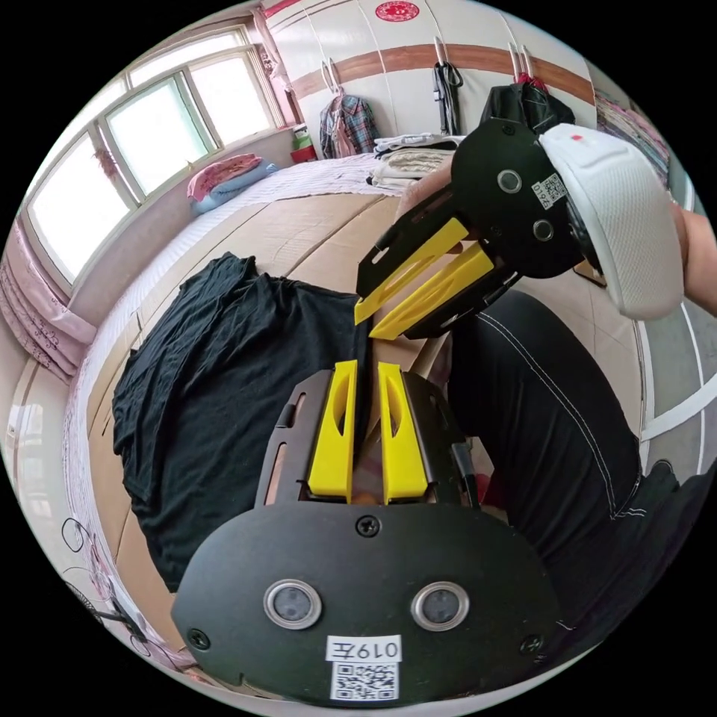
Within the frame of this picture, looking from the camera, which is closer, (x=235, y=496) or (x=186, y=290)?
(x=235, y=496)

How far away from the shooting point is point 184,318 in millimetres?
487

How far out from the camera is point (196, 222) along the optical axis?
1.467 meters

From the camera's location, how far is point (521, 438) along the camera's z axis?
11.17 inches

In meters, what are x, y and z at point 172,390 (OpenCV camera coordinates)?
(-0.400, 0.056, 0.339)

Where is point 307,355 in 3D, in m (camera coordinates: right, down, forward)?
(-0.086, -0.013, 0.329)

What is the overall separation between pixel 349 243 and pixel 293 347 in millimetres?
312

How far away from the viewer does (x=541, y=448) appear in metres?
0.244

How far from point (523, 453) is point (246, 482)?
0.452 meters

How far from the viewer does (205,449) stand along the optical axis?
0.958ft

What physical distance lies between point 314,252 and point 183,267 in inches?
34.08

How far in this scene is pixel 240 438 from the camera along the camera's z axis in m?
0.290

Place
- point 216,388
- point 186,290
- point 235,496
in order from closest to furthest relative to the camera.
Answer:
point 235,496 → point 216,388 → point 186,290

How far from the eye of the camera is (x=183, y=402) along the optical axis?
1.127 feet

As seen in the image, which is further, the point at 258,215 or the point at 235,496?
the point at 258,215

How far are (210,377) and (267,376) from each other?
0.470ft

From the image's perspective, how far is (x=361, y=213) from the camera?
54.7 centimetres

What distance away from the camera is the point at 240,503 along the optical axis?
243 mm

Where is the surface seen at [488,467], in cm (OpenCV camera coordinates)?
(65.2, 53.3, 88.9)

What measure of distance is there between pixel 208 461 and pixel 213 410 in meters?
0.093

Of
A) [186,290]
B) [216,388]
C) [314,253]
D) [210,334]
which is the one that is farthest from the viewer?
[186,290]

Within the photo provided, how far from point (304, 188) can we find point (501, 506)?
5.471ft

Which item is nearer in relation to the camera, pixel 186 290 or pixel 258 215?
pixel 186 290
